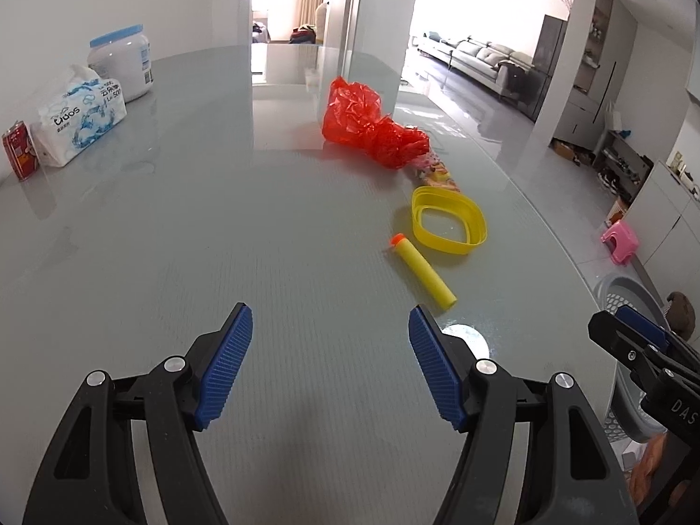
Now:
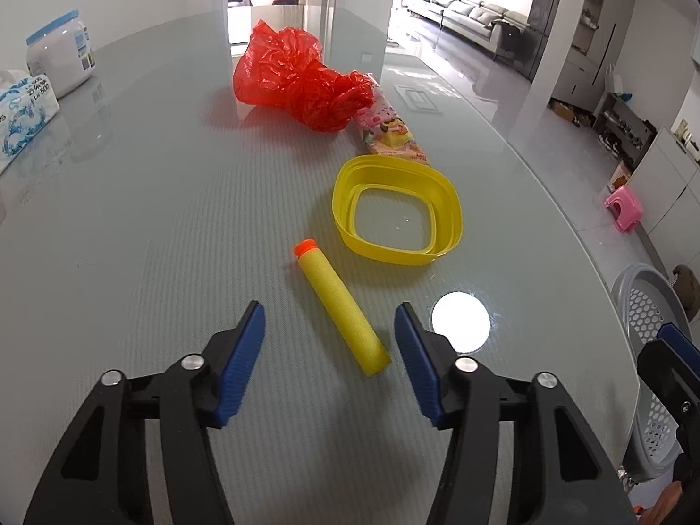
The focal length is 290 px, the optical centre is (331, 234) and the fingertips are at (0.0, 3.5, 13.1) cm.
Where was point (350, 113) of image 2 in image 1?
[412, 157]
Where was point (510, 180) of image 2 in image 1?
[515, 214]
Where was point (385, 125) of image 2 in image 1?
[433, 167]
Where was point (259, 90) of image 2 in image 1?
[345, 133]
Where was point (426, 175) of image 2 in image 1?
[461, 201]
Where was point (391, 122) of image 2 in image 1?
[436, 165]
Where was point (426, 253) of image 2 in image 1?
[465, 247]
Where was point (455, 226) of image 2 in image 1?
[482, 232]
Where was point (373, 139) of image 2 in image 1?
[425, 176]
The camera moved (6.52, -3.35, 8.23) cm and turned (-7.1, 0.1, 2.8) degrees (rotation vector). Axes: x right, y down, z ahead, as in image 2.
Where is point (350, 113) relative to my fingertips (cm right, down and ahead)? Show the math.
Same point in image 1: (412, 157)
Lens distortion: too large to triangulate
Depth: about 19.0 cm
Right of the camera: about 1.3 cm
Down from the camera: about -8.5 cm
Offset = (right, down, depth) - fingertips = (1.3, -8.5, 19.0) - (0.0, 3.5, 13.1) = (1.3, -12.0, 5.9) cm
Would the fingertips close on that exact spot? no
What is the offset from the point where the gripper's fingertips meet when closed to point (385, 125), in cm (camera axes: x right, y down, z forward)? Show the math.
Same point in image 1: (433, 167)
Lens distortion: too large to triangulate
Depth: about 20.1 cm
Right of the camera: about 4.0 cm
Down from the camera: about -8.1 cm
Offset = (right, down, depth) - fingertips = (4.0, -8.1, 20.1) - (0.0, 3.5, 13.1) = (4.0, -11.6, 7.0) cm
Would the fingertips close on that exact spot? no
